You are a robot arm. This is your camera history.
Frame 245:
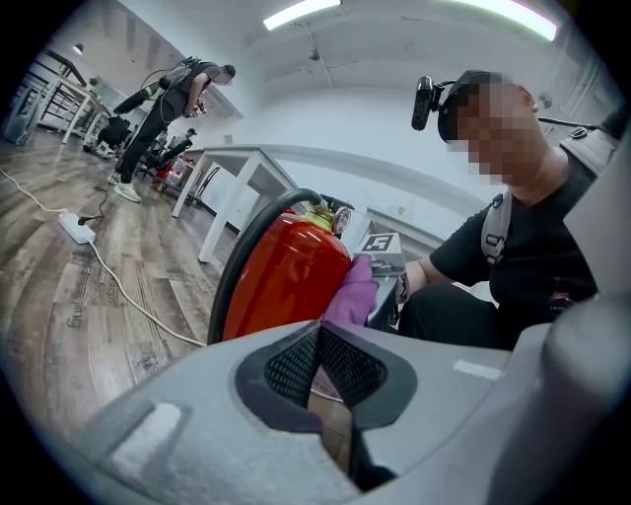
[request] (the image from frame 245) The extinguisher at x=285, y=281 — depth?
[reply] Around 13.6 centimeters.
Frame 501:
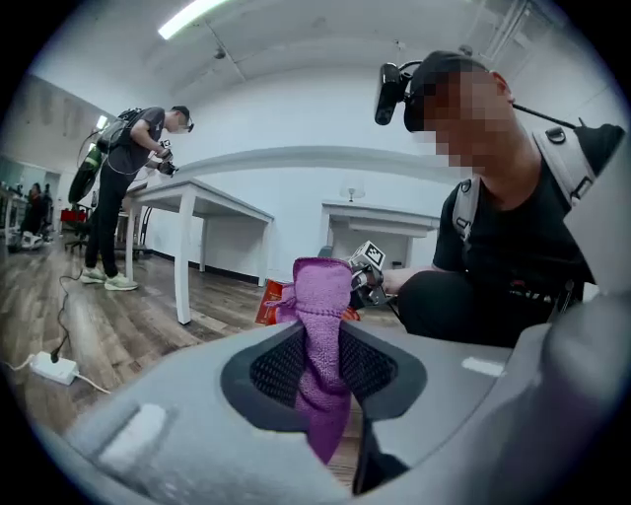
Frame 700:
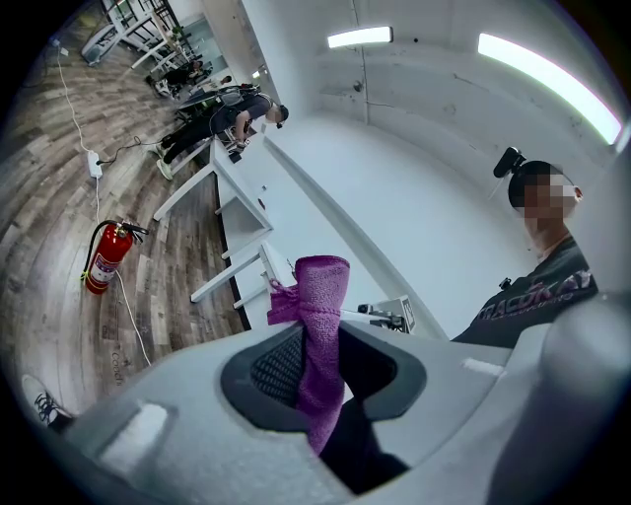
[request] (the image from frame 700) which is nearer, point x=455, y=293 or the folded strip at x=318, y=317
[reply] The folded strip at x=318, y=317.
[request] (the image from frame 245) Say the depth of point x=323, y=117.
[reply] Around 175.0 centimeters.
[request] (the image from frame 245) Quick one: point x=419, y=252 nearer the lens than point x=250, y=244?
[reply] Nope.
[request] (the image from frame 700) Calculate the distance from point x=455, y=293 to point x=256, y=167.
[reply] Around 331.8 centimeters.
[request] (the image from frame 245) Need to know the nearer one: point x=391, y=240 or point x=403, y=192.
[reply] Point x=391, y=240.
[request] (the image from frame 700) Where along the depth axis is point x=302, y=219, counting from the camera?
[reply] Around 166.6 centimeters.
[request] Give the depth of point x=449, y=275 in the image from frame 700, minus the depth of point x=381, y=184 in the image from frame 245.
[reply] -42.4 centimeters.
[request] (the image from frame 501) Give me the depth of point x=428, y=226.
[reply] Around 77.7 centimeters.
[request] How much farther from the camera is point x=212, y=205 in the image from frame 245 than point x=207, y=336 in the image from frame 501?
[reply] 198.7 centimeters.
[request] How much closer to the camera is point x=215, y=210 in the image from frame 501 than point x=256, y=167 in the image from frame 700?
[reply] 137.5 centimeters.
